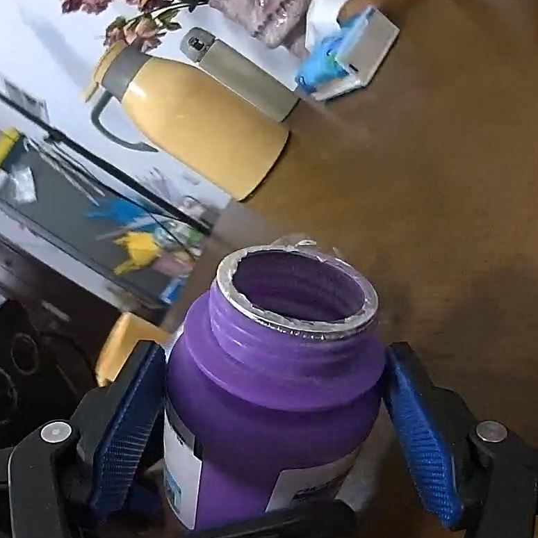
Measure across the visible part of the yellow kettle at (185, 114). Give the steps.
Actual size ≈ 12.9 cm
Opposite edges: (168, 152), (205, 74)
Apparent size = √((205 - 168)² + (152 - 74)²) = 86 px
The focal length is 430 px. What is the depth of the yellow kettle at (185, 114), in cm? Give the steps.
Distance = focal length · actual size / apparent size = 430 · 12.9 / 86 = 64.5 cm
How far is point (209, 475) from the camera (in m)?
0.103
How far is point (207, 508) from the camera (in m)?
0.108
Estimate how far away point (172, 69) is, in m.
0.585
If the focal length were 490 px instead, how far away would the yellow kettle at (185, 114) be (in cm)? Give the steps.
Distance = focal length · actual size / apparent size = 490 · 12.9 / 86 = 73.5 cm
